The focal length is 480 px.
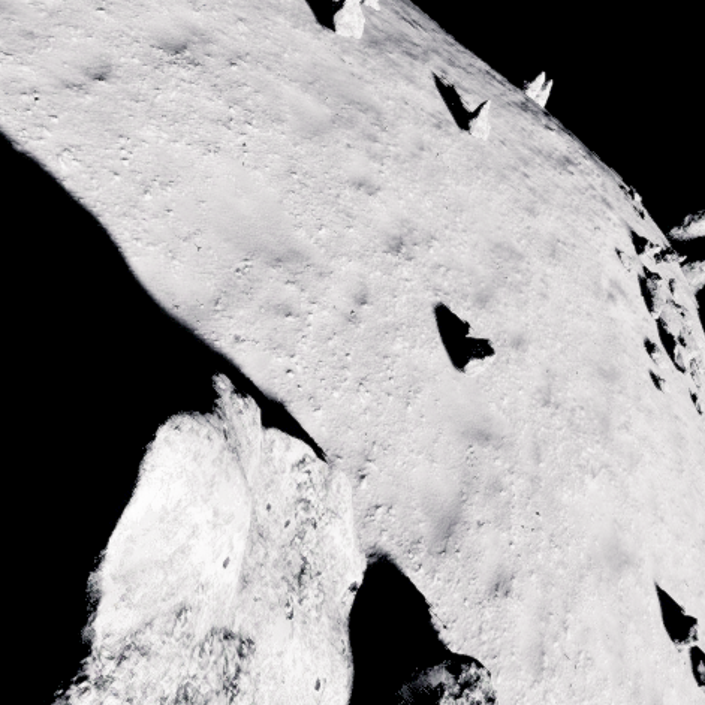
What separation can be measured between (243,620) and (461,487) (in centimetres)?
427

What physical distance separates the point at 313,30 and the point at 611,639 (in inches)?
451

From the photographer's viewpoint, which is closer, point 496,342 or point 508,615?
point 508,615

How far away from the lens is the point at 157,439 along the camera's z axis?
1.80m

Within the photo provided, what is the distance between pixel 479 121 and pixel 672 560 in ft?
33.6

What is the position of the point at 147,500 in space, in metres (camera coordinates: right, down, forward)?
(-0.79, 0.57, 1.78)

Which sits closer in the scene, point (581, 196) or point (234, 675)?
point (234, 675)

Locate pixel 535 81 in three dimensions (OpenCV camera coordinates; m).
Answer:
(11.65, -17.45, 31.67)

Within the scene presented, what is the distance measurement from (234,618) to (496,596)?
15.0ft

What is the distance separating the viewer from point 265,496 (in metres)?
3.89

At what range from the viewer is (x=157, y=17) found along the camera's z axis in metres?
6.31

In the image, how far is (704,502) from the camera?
13.1m

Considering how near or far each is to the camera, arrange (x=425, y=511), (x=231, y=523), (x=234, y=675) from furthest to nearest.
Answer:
(x=425, y=511), (x=234, y=675), (x=231, y=523)

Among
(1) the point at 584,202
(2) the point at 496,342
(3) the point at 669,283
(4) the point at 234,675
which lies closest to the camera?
(4) the point at 234,675

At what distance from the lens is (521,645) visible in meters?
6.34

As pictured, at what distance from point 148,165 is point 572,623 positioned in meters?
8.42

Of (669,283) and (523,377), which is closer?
(523,377)

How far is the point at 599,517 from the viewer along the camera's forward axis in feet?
29.1

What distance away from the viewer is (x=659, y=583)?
961cm

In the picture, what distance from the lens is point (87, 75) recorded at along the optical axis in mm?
5212

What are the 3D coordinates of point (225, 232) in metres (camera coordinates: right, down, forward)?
(-1.53, -1.42, 5.61)

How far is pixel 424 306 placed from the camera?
7.58 m

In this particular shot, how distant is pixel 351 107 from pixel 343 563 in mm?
7400
